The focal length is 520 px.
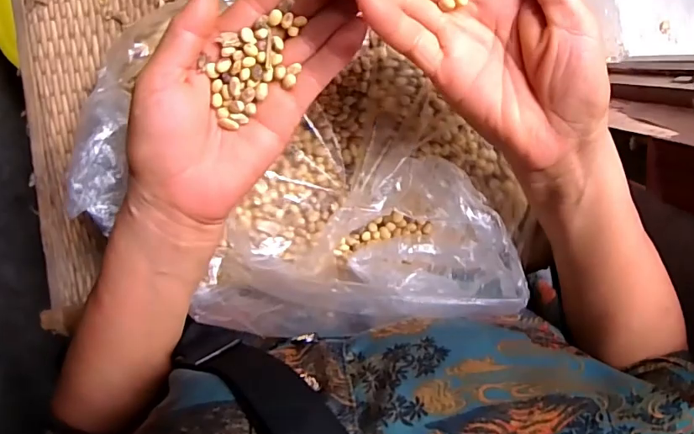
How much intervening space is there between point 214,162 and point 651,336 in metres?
0.294

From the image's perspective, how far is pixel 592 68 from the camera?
0.221 metres

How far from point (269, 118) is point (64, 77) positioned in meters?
0.206

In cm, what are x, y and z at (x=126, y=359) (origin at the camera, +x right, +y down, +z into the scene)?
(-13.0, 8.8, 28.0)

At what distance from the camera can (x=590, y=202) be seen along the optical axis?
265 millimetres

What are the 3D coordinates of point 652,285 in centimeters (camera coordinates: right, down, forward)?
(19.4, 5.0, 28.9)

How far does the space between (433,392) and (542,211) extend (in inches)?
5.08

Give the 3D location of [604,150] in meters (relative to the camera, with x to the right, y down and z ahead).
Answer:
(0.140, -0.033, 0.256)

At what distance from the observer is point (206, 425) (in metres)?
0.210

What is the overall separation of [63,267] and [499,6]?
0.380 metres

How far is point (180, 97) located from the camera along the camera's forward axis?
0.788 feet

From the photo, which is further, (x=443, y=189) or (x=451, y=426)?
(x=443, y=189)

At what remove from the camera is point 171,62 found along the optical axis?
234 mm

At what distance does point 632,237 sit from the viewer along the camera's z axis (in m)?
0.276

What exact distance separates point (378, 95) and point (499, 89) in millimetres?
102

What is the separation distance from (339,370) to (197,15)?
0.184 metres

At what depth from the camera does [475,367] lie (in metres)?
0.219

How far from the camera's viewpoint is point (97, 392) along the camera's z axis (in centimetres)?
28.3

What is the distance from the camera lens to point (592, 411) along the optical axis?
0.629 feet
